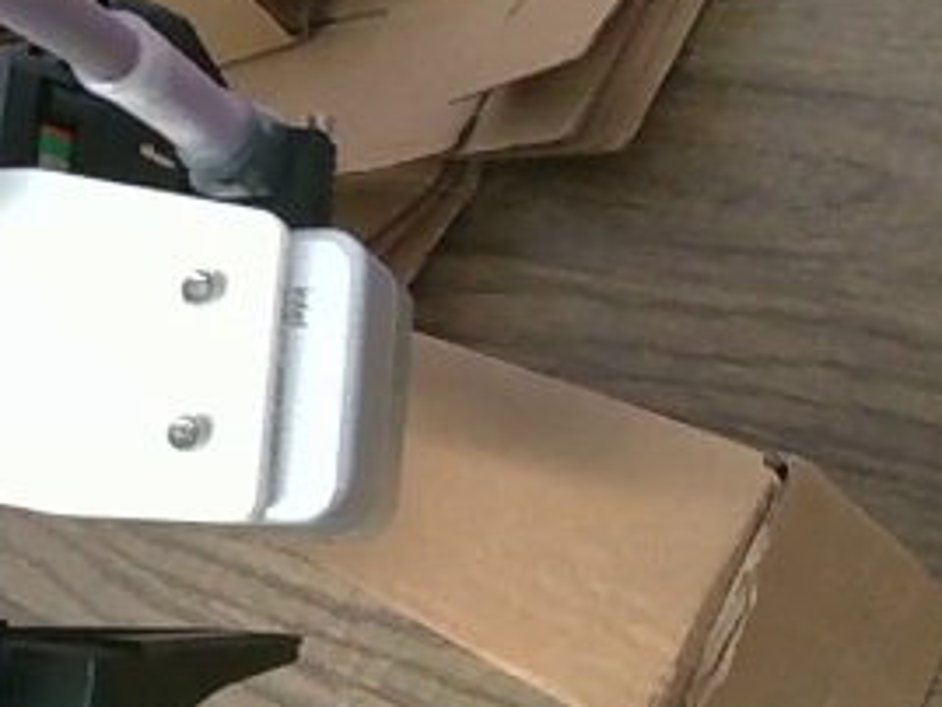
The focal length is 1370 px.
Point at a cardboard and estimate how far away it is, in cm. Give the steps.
Position in the image: (684, 586)
Opposite edges: (572, 704), (693, 433)
Apparent size = sqrt((693 - 572)**2 + (704 - 433)**2) = 297 px
Physical size ~ 4.9 cm
Depth = focal length * physical size / apparent size = 1370 * 4.9 / 297 = 22.6 cm
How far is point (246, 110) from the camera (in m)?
0.18
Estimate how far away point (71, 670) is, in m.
0.23
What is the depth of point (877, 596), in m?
0.25
